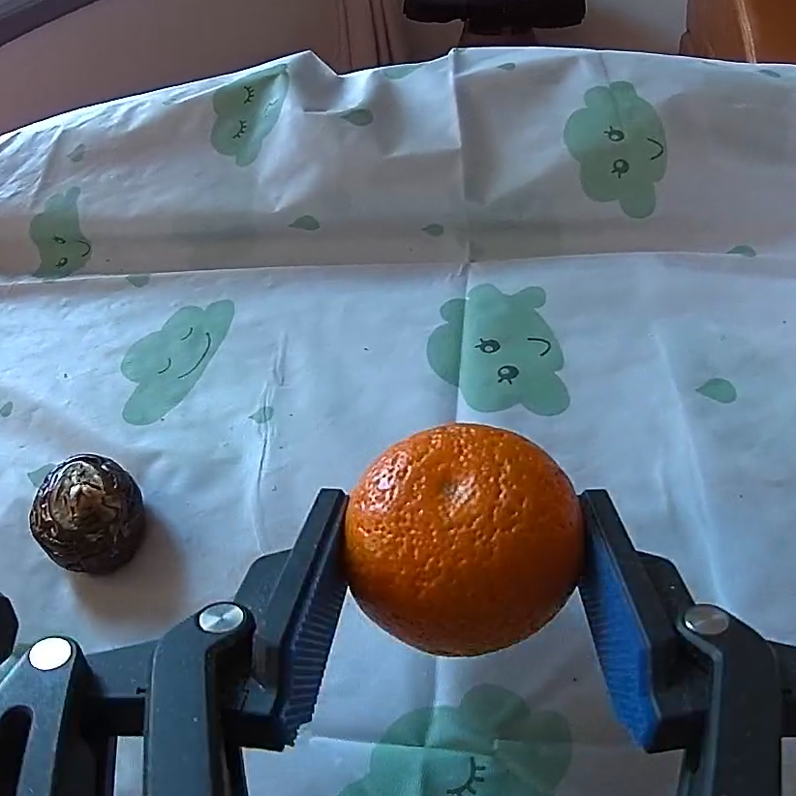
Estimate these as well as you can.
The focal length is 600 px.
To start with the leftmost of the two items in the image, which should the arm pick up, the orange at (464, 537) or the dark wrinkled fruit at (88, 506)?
the dark wrinkled fruit
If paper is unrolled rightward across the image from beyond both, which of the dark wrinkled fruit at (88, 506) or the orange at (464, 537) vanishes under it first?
the dark wrinkled fruit
